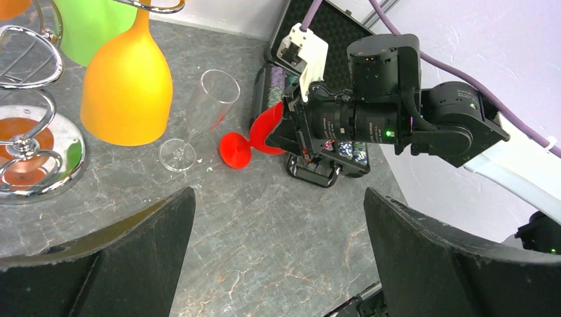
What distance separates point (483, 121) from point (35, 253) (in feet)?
1.768

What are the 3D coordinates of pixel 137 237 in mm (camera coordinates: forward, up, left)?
(88, -24, 46)

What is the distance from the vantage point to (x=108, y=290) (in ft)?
0.241

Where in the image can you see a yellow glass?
(126, 92)

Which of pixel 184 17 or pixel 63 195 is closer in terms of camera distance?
pixel 63 195

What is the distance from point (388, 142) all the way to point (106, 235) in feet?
0.972

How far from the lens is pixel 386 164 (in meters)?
0.898

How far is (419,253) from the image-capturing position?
0.296 feet

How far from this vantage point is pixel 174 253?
0.118 meters

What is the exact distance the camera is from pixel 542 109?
634 mm

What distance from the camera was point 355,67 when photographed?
28.5cm

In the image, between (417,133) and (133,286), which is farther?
(417,133)

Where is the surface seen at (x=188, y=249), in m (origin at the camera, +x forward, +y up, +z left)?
(0.462, -0.147, 0.157)

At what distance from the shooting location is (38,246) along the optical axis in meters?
0.363

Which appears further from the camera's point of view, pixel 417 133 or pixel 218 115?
pixel 218 115

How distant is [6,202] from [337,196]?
59.4cm

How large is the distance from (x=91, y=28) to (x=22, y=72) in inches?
9.59

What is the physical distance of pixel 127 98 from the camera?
256 mm
